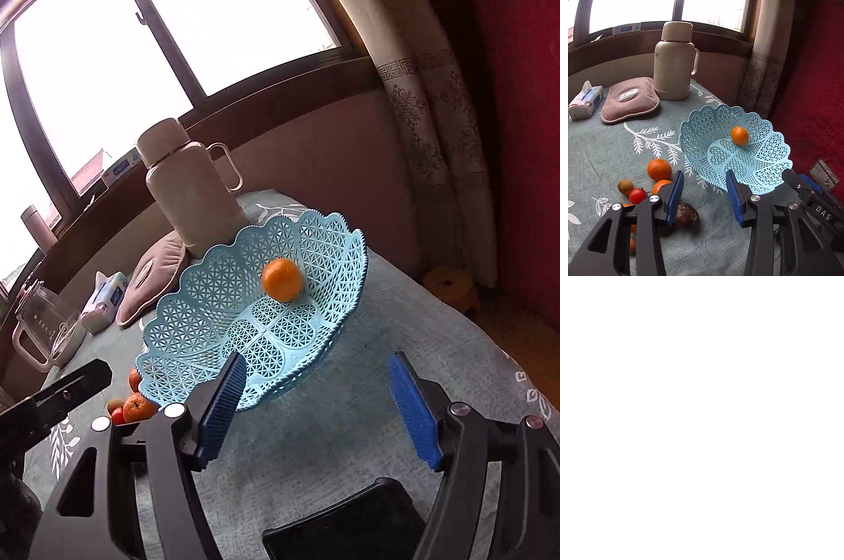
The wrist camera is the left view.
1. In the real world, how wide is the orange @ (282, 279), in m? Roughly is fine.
0.04 m
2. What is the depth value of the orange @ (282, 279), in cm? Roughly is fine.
24 cm
